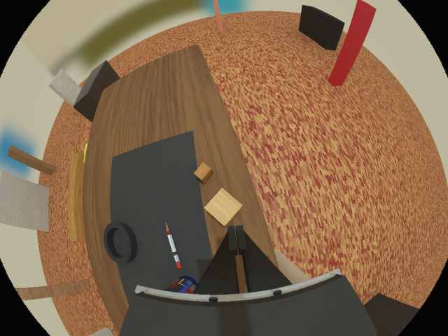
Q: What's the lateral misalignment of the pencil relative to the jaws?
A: 11.0 centimetres to the left, more or less.
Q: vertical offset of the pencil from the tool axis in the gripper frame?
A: I'd say 14.4 centimetres down.
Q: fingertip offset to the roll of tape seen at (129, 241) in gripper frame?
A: About 21.6 centimetres to the left, 14.6 centimetres down and 9.8 centimetres forward.
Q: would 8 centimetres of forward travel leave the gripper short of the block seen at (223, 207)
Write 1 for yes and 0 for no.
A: 1
